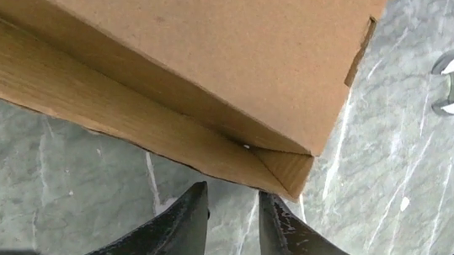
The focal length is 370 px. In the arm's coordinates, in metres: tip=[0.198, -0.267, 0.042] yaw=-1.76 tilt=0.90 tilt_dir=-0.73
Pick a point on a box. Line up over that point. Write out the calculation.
Box: at (187, 28)
Going straight down, the gripper lands at: (201, 176)
Offset right in the picture: about -0.029 m
Offset up in the picture: about 0.058 m
Picture right, in the arm's axes = (cos(yaw), sin(yaw)) = (cos(-1.76), sin(-1.76)) = (-0.188, -0.982)
Picture up, in the arm's axes = (-sin(yaw), cos(yaw)) = (0.982, -0.188)
Move = offset right * picture right + offset up * picture up = -0.029 * (-0.188, -0.982) + 0.058 * (0.982, -0.188) = (0.062, 0.018) m
Goal = tip + move = (0.198, -0.267) + (0.062, 0.018) = (0.260, -0.249) m
Length of the move = sqrt(0.062^2 + 0.018^2) = 0.065 m
Lined up already (within 0.02 m)? 0.065 >= 0.02, so no
